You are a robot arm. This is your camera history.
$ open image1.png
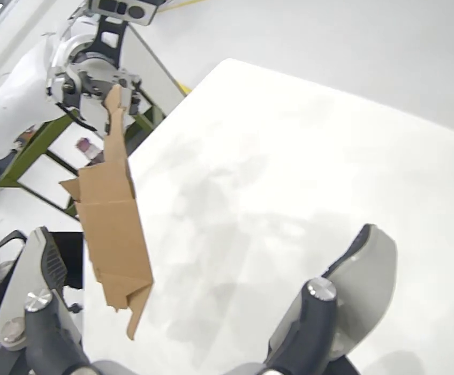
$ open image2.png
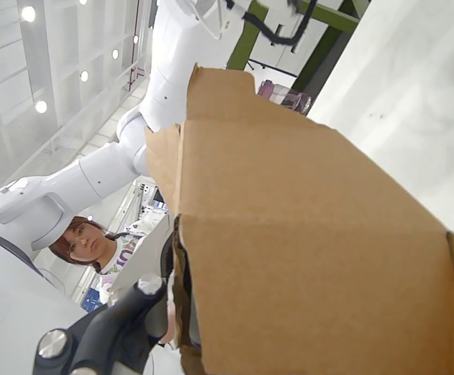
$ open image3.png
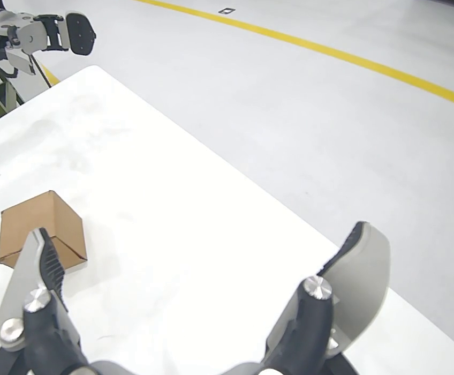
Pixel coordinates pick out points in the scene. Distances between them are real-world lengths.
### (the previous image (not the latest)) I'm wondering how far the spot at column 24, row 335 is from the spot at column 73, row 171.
Straight line: 28.6 cm.

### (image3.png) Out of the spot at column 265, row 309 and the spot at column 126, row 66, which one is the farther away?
The spot at column 126, row 66 lies farther out.

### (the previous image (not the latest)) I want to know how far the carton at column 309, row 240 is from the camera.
Its depth is about 6.9 cm.

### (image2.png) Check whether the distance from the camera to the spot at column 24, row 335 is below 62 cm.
yes

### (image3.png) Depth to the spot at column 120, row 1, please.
It's 256.3 cm away.

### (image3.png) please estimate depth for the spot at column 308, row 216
107.1 cm, roughly.

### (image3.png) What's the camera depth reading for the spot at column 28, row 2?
268.9 cm.

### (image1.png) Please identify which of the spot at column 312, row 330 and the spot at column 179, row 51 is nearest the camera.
The spot at column 312, row 330, it seems.

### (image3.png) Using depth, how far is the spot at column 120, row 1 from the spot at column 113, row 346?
Straight line: 325.5 cm.

